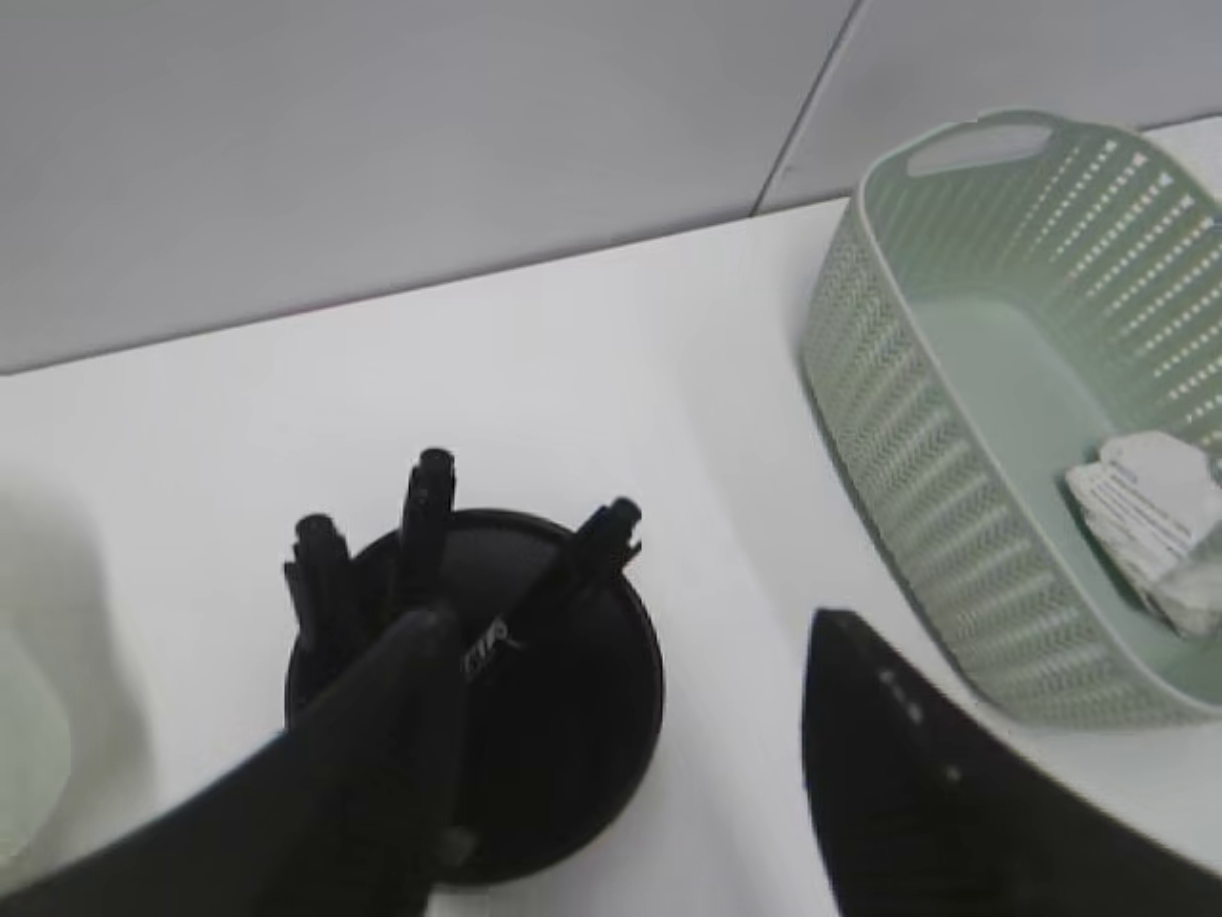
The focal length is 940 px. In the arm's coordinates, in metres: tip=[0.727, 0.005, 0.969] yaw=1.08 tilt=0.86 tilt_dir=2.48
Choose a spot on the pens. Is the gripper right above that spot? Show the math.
Pens: pixel (422, 499)
Where the gripper would land: (500, 823)
Error right in the image ≈ -0.032 m
Error up in the image ≈ 0.057 m
Image right, in the arm's axes = (cos(yaw), sin(yaw)) = (cos(1.08), sin(1.08)) = (0.471, 0.882)
Image up, in the arm's axes = (-sin(yaw), cos(yaw)) = (-0.882, 0.471)
Move = error right * image right + error up * image up = -0.032 * (0.471, 0.882) + 0.057 * (-0.882, 0.471) = (-0.065, -0.001) m
Target = tip + move = (0.727, 0.005) + (-0.065, -0.001) = (0.662, 0.004) m
Distance to move = sqrt((-0.065)^2 + (-0.001)^2) = 0.065 m
Lined up (within 0.02 m)? 0.065 >= 0.02, so no
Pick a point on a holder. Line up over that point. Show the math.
Holder: pixel (564, 717)
Where the gripper would land: (500, 823)
Error right in the image ≈ 0.007 m
Error up in the image ≈ 0.019 m
Image right, in the arm's axes = (cos(yaw), sin(yaw)) = (cos(1.08), sin(1.08)) = (0.471, 0.882)
Image up, in the arm's axes = (-sin(yaw), cos(yaw)) = (-0.882, 0.471)
Move = error right * image right + error up * image up = 0.007 * (0.471, 0.882) + 0.019 * (-0.882, 0.471) = (-0.013, 0.015) m
Target = tip + move = (0.727, 0.005) + (-0.013, 0.015) = (0.714, 0.020) m
Distance to move = sqrt((-0.013)^2 + 0.015^2) = 0.01985 m
Lined up before the move (within 0.02 m)? 0.01985 < 0.02, so yes
